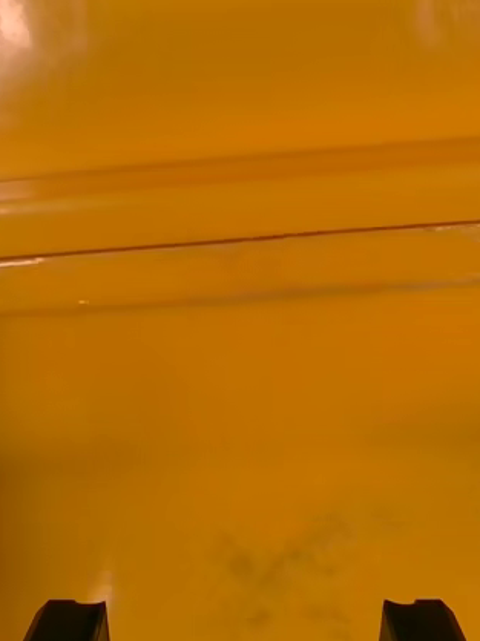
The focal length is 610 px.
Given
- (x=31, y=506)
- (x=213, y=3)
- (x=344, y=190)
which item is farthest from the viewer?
(x=31, y=506)

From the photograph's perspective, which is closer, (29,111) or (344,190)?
(344,190)

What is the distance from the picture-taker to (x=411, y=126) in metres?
0.209

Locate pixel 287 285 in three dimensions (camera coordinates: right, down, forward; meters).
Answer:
(0.013, -0.009, 0.161)

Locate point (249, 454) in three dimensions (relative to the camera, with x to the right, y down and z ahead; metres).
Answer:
(0.004, 0.055, 0.246)

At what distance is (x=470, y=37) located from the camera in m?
0.201

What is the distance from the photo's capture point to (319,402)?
0.238 metres

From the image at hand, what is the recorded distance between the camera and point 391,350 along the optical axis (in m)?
0.231

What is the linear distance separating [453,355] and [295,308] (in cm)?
6.3

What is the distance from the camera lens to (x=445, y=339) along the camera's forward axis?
0.229m

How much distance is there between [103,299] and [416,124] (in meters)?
0.124

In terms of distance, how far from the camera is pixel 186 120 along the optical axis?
0.696 ft

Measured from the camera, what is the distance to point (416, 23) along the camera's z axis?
20.0 cm

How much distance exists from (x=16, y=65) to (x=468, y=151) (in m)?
0.155

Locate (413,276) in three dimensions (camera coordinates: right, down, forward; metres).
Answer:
(0.045, -0.011, 0.159)

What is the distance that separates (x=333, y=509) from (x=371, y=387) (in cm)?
5.6

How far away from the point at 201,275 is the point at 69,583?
0.179 metres

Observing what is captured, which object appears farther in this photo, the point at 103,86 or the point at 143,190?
the point at 103,86

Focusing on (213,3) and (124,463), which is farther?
(124,463)

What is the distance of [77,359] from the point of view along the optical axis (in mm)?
239

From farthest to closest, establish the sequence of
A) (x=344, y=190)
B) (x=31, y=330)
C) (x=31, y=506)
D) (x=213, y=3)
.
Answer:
(x=31, y=506)
(x=31, y=330)
(x=213, y=3)
(x=344, y=190)

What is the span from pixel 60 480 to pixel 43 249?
0.421ft

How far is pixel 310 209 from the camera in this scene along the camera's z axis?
6.10 inches
